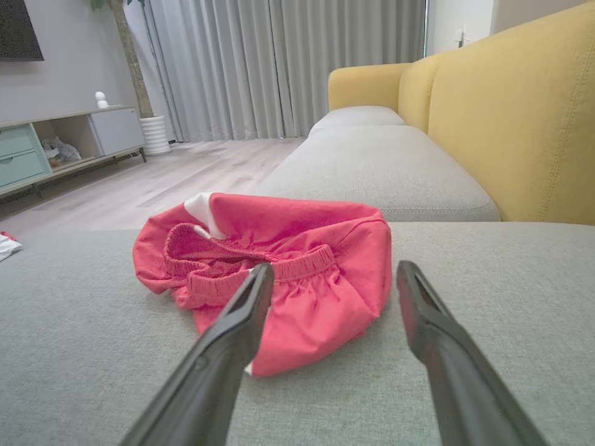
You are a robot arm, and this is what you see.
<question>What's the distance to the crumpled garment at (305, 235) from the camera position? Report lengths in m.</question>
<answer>0.277</answer>
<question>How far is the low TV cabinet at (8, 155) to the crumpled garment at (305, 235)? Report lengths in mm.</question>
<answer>2350</answer>
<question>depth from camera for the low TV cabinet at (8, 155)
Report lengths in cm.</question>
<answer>189.5</answer>
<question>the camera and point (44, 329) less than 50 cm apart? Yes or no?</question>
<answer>yes</answer>
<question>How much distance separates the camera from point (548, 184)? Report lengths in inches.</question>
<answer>19.3</answer>
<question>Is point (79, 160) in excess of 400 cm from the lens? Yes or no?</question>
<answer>no</answer>
